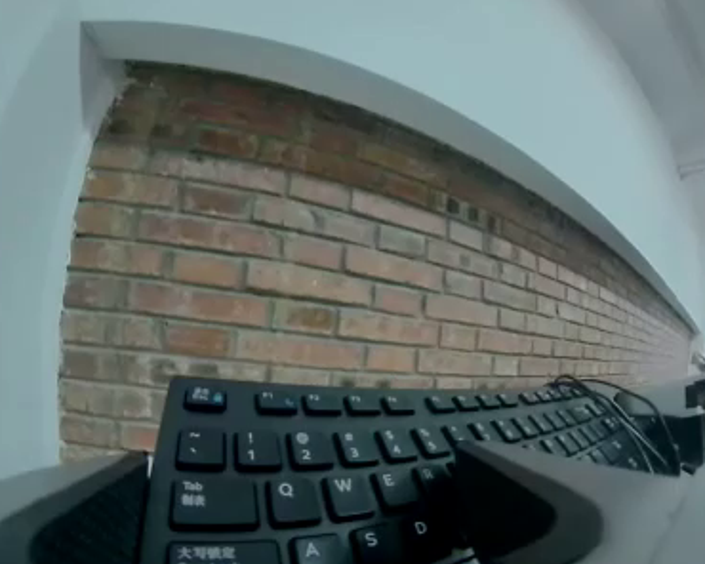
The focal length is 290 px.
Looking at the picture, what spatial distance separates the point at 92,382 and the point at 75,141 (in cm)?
39.1

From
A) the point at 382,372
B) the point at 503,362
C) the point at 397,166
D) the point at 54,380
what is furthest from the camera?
the point at 503,362

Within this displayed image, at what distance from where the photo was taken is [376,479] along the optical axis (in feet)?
0.30

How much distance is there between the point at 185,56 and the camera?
1.190 ft

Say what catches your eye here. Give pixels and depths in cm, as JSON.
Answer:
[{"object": "keyboard", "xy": [311, 498], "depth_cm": 7.9}]

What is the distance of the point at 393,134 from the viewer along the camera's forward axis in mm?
604

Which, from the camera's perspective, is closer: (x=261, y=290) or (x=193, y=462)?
(x=193, y=462)

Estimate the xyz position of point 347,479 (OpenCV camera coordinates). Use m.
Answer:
(0.000, 0.070, 0.090)

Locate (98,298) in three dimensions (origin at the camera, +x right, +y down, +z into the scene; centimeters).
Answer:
(-39.1, 1.6, 34.4)

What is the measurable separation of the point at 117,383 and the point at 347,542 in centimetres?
46.2

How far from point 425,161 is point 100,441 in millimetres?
837

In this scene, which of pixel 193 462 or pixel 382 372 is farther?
pixel 382 372

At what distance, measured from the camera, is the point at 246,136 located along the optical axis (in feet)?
1.55

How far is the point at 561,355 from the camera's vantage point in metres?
0.84

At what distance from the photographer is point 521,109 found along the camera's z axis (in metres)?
0.57

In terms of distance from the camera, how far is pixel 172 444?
0.256ft

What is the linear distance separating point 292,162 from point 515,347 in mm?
694

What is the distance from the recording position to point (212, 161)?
443 mm
